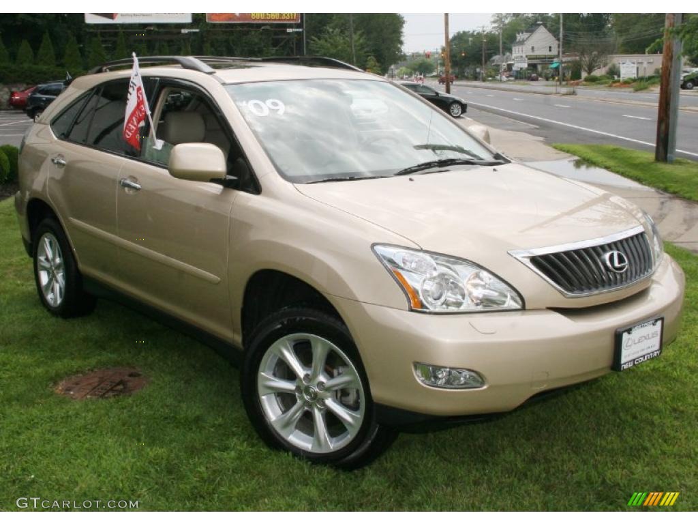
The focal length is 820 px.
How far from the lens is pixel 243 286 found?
378 centimetres

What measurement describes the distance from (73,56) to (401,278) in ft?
170

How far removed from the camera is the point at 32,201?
5.75 meters

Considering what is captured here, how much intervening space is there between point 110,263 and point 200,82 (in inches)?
49.3

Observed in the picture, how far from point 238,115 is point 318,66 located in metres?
1.26

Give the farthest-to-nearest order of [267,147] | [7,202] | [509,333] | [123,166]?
[7,202]
[123,166]
[267,147]
[509,333]

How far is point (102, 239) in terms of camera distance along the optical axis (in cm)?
489

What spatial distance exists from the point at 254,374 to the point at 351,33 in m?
76.5

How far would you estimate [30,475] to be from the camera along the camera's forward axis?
3490 mm

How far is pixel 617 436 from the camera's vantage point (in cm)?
380

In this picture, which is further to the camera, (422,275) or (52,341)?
(52,341)

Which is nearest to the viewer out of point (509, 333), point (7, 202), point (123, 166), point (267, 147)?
point (509, 333)

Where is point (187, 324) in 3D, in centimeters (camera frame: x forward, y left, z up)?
(431, 85, -33)

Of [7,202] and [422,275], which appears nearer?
[422,275]

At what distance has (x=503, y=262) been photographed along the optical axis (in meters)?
3.18

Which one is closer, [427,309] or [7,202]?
[427,309]

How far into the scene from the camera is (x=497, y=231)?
333 centimetres

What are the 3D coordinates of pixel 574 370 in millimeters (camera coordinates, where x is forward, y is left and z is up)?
(3156, -867, -419)

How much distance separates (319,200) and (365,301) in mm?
609

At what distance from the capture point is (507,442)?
377 centimetres

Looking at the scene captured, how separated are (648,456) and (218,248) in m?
2.16

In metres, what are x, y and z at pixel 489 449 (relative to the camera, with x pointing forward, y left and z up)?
(3.71, -0.63, -0.85)

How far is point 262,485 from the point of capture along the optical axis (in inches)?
134
